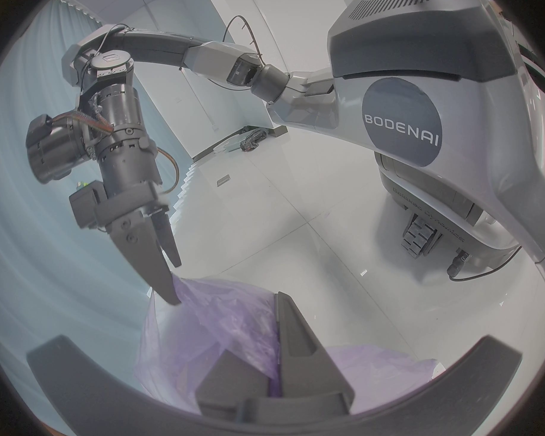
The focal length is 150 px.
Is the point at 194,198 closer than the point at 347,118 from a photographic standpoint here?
No

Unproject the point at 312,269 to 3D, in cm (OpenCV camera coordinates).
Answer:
(11.8, 15.3, 43.9)

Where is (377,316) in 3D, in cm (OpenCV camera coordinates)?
(24.7, 23.3, 28.1)

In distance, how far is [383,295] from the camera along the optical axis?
30.9 centimetres

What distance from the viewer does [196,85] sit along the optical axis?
5.149 ft

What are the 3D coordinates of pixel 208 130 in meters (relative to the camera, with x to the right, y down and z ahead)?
(-0.963, -1.313, 2.015)

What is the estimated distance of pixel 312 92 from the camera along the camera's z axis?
0.222 meters

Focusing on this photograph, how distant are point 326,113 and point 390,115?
0.119 m

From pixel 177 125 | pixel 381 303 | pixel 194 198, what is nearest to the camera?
pixel 381 303

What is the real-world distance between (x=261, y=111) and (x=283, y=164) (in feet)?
2.805

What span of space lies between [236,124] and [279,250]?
226.2cm

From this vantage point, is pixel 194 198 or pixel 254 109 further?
pixel 254 109

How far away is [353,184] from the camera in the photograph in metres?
0.606

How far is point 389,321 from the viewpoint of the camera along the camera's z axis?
0.262m

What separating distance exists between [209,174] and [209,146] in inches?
41.21

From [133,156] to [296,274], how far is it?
45.7 centimetres

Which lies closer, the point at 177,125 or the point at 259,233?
the point at 259,233

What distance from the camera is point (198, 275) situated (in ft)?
1.953

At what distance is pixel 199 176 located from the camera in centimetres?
155.4

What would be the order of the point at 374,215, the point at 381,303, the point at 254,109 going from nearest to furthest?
the point at 381,303
the point at 374,215
the point at 254,109

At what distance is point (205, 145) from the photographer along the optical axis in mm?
2139

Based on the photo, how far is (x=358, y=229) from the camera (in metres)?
0.465

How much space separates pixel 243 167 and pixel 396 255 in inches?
44.61
